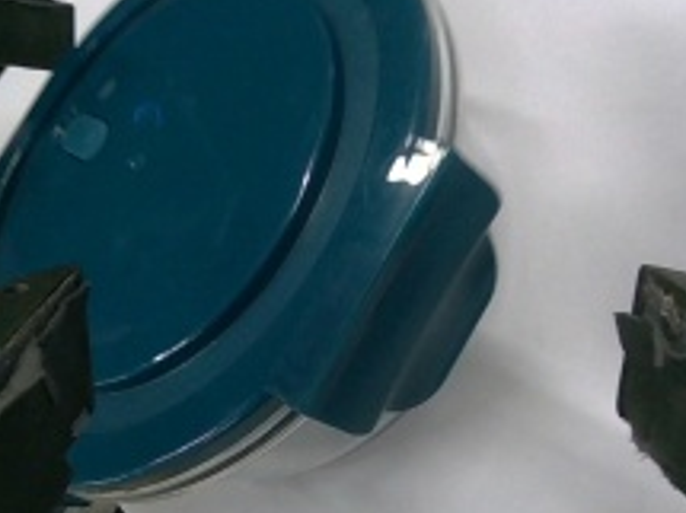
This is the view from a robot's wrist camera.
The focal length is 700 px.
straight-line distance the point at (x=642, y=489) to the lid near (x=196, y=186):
110 millimetres.
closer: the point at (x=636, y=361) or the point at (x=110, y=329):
The point at (x=636, y=361).
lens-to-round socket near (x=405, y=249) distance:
Can't see any round socket.
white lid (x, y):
No white lid in this image.
